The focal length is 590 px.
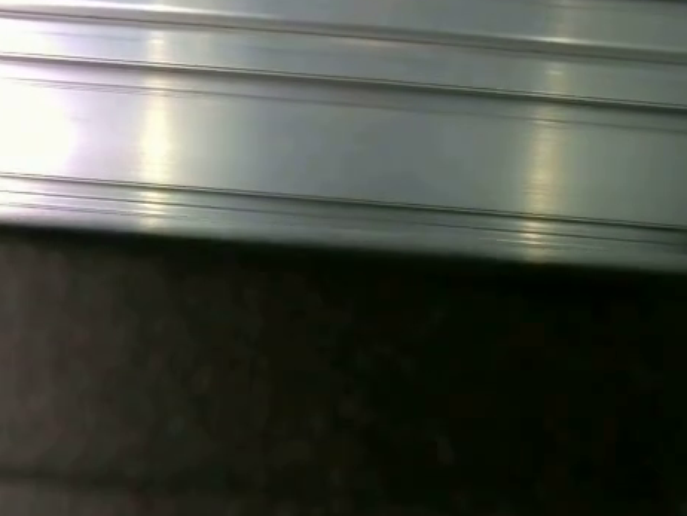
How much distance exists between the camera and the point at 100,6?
18.8 centimetres

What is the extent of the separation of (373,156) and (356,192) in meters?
0.013

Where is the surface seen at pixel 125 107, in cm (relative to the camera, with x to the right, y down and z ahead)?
(-7.4, -5.1, 19.3)

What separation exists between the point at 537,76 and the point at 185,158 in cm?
12.0

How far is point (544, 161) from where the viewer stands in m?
0.199

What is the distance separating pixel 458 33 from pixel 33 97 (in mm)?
144

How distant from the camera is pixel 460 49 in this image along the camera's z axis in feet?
0.638

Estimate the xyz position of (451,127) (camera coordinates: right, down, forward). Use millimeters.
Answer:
(36, -44, 197)

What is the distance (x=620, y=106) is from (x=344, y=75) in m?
0.092

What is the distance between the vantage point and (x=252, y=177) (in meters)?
0.198

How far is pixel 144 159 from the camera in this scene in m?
0.195

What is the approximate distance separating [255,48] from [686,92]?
143 mm

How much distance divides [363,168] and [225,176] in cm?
4.7

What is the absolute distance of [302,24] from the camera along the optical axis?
0.191 metres

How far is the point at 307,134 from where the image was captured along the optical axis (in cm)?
19.6

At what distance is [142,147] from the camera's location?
0.639 ft

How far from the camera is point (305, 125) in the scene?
0.641 ft

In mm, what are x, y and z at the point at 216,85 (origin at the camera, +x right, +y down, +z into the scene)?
(-43, -58, 193)
